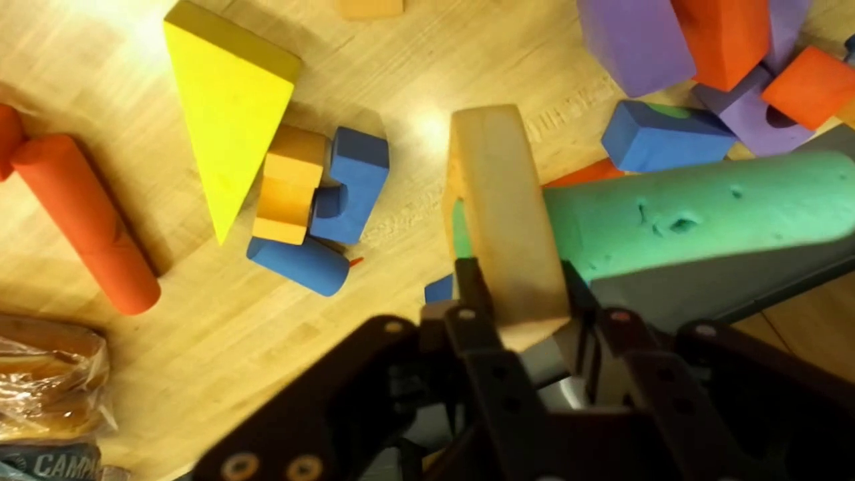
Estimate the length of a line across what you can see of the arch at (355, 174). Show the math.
Actual span ~ 8.2 cm
Endpoints: (335, 241), (367, 134)
Span in pixels = sqrt((367 - 335)**2 + (241 - 134)**2) = 112 px
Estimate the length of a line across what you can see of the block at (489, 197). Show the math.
Actual span ~ 8.8 cm
Endpoints: (470, 108), (522, 351)
Span in pixels = sqrt((522 - 470)**2 + (351 - 108)**2) = 249 px
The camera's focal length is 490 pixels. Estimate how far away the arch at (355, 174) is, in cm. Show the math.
Distance from the camera = focal length * actual span / span in pixels = 490 * 8.2 / 112 = 35.9 cm
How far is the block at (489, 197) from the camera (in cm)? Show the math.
Distance from the camera = focal length * actual span / span in pixels = 490 * 8.8 / 249 = 17.3 cm
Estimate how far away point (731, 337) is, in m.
0.116
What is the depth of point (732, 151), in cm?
37.9
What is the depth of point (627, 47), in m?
0.276
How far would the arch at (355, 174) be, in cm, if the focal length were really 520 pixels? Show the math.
Distance from the camera = focal length * actual span / span in pixels = 520 * 8.2 / 112 = 38.1 cm
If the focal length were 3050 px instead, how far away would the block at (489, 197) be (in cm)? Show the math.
Distance from the camera = focal length * actual span / span in pixels = 3050 * 8.8 / 249 = 107.8 cm
